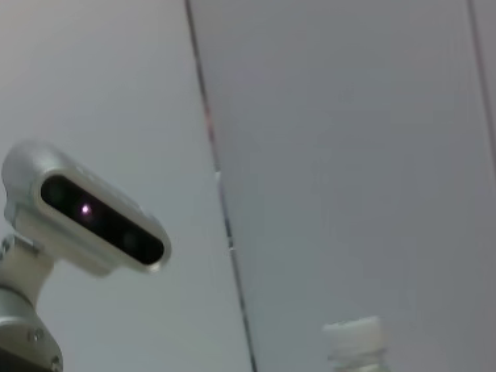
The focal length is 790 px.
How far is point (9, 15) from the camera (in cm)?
91.1
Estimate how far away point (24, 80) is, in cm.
91.6
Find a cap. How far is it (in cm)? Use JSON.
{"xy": [355, 338], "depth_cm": 43.5}
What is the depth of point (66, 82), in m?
0.932
